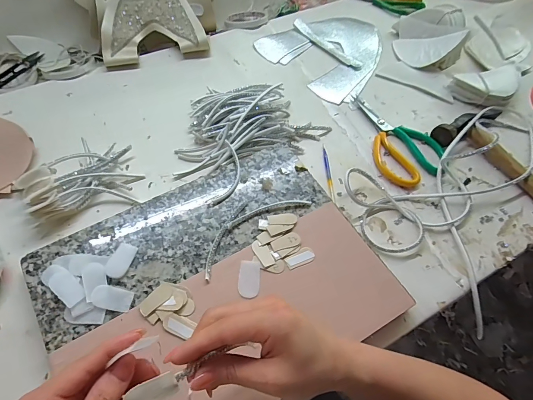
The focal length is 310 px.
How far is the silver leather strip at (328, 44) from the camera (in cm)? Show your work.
Edges: (293, 22), (360, 68)
Actual size ≈ 15.6 cm
Apparent size = √((360 − 293)² + (68 − 22)²) = 81 px
Distance from the camera = focal length × actual size / apparent size = 310 × 15.6 / 81 = 59.7 cm
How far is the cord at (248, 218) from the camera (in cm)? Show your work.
Edges: (205, 281), (311, 201)
Actual size ≈ 16.9 cm
Apparent size = √((311 − 205)² + (281 − 201)²) = 133 px
Distance from the camera = focal length × actual size / apparent size = 310 × 16.9 / 133 = 39.4 cm
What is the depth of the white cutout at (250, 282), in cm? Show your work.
Edges: (250, 260), (248, 298)
Actual size ≈ 4.5 cm
Apparent size = √((250 − 248)² + (298 − 260)²) = 38 px
Distance from the camera = focal length × actual size / apparent size = 310 × 4.5 / 38 = 36.7 cm
